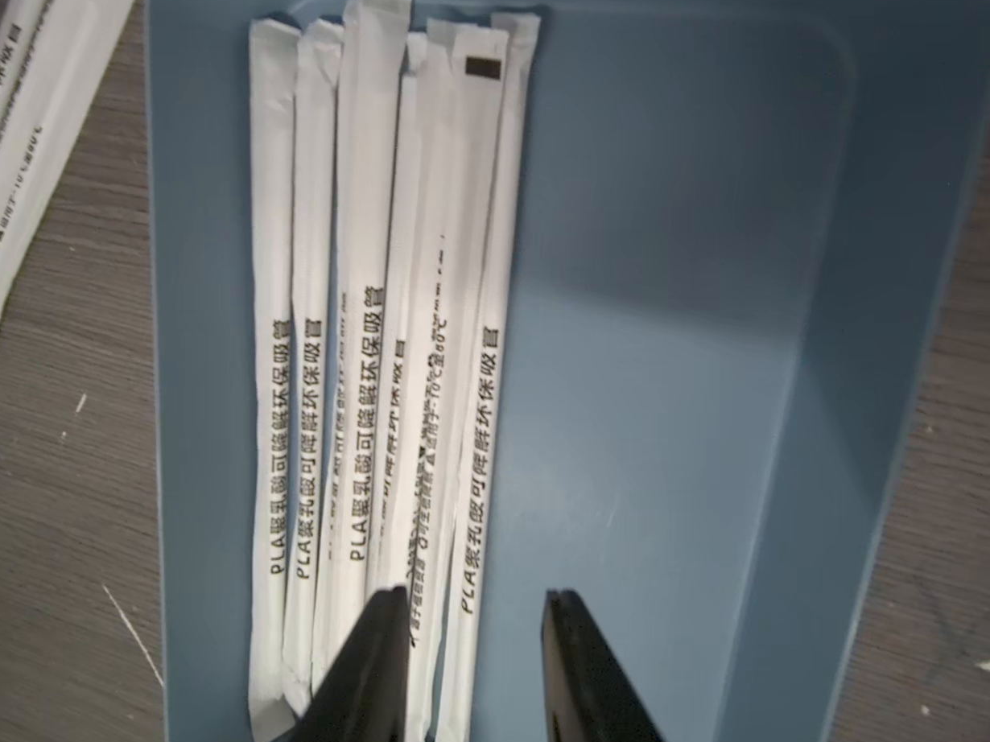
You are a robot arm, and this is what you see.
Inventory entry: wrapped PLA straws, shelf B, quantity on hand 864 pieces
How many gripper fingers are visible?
Two gripper fingers are visible.
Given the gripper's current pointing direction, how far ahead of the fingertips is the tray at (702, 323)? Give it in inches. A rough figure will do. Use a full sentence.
The forward distance from the fingertips along the tool axis to the tray at (702, 323) is 3 in.
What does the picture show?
Several paper-wrapped straws with Chinese print lie along the left side of a blue-grey bin on a dark wood-look surface, with two dark gripper fingers at the bottom edge.
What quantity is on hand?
The quantity on hand is 864 pieces.
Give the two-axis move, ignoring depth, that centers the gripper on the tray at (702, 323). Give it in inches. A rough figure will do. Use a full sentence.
Getting the TCP in line with the tray at (702, 323) takes 2 in to the right and 1 in up.
